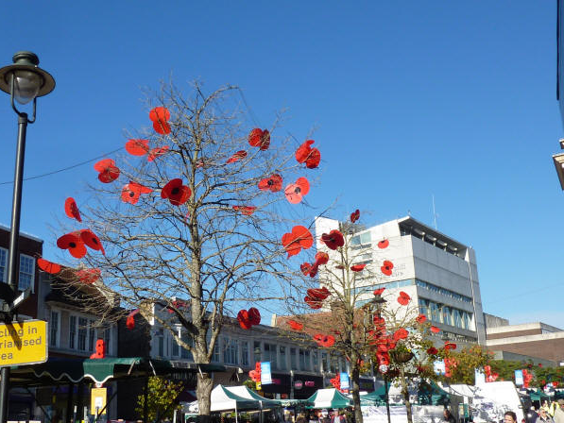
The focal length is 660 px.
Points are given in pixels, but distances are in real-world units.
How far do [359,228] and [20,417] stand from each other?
17467 mm

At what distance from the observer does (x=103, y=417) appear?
29866mm

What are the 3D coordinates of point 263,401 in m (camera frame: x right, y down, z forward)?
(-0.78, 7.86, 27.19)

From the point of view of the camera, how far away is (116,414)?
1491 inches

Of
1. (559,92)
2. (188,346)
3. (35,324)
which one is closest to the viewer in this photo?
(35,324)

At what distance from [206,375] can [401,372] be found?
18165 millimetres

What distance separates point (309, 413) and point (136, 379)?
31.1m

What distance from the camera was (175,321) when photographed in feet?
65.0

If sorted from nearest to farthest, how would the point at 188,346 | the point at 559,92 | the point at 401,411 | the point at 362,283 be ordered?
the point at 188,346
the point at 559,92
the point at 401,411
the point at 362,283

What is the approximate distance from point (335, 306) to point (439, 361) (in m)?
15.0

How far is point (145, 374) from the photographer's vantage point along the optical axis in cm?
1244

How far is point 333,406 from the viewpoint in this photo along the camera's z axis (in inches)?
1152

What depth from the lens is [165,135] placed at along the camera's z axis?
1433 centimetres

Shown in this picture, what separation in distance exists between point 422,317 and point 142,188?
18.1 metres

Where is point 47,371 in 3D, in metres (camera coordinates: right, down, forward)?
(-3.87, 2.64, 10.94)

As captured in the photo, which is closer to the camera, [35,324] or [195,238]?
[35,324]

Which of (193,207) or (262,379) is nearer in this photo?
(193,207)

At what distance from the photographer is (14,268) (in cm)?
638

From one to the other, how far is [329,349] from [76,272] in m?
18.0

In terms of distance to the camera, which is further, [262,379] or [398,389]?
[262,379]

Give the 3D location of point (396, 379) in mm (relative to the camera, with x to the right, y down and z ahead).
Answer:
(5349, 7842, 30683)

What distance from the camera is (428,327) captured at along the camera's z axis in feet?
108

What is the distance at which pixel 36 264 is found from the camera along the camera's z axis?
32.5 m
